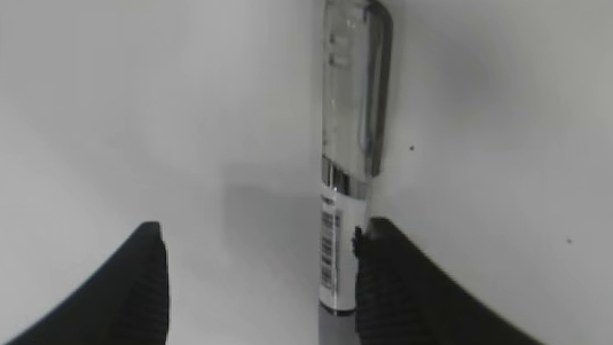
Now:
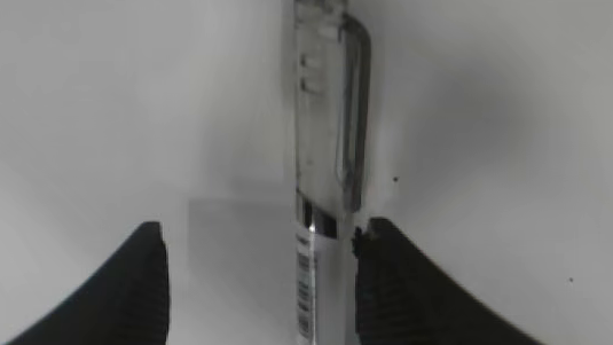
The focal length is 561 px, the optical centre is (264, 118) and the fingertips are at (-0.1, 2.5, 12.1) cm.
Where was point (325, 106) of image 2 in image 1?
[351, 79]
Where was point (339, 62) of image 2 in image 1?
[364, 40]
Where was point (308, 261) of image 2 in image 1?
[331, 219]
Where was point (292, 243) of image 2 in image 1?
[317, 204]
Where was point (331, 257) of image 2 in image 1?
[352, 215]
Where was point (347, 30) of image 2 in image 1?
[372, 11]
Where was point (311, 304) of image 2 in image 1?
[333, 257]
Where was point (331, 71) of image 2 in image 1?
[357, 48]
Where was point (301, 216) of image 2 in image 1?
[326, 178]
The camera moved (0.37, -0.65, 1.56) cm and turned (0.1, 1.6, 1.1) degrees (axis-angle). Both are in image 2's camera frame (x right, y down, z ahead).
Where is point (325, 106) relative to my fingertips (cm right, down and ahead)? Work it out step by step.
Same point in image 1: (351, 79)
Lens distortion: small
Corrected for the turn = (351, 79) rotated by (-0.1, -1.6, -1.1) degrees = (334, 79)
Disparity in y = 79 − 106 = -27 px
Pixels from centre = 79 − 118 = -39 px
Depth = (focal length × move down − pixels from centre × move ahead) / disparity = (561 × (-0.65) − (-39) × 1.56) / (-27) = (-364.65 − (-60.84)) / (-27) = -303.81 / (-27) = 11.3 cm
Right of the camera = (x − centre x) × depth / focal length = (325 − 264) × 11.3 / 561 = 1.2 cm
Down from the camera = (y − centre y) × depth / focal length = (106 − 118) × 11.3 / 561 = -0.2 cm
From the fingertips = (right, down, depth) − fingertips = (1.2, -0.2, 11.3) − (-0.1, 2.5, 12.1) = (1.3, -2.7, -0.8) cm
Between the fingers? no
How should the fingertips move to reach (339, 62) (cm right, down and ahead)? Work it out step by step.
Same point in image 1: (364, 40)
Lens distortion: small
Corrected for the turn = (364, 40) rotated by (-0.1, -1.6, -1.1) degrees = (346, 40)
Disparity in y = 40 − 62 = -22 px
Pixels from centre = 40 − 118 = -78 px
Depth = (focal length × move down − pixels from centre × move ahead) / disparity = (561 × (-0.65) − (-78) × 1.56) / (-22) = (-364.65 − (-121.68)) / (-22) = -242.97 / (-22) = 11.0 cm
Right of the camera = (x − centre x) × depth / focal length = (339 − 264) × 11.0 / 561 = 1.5 cm
Down from the camera = (y − centre y) × depth / focal length = (62 − 118) × 11.0 / 561 = -1.1 cm
From the fingertips = (right, down, depth) − fingertips = (1.5, -1.1, 11.0) − (-0.1, 2.5, 12.1) = (1.6, -3.6, -1.1) cm
Between the fingers? no
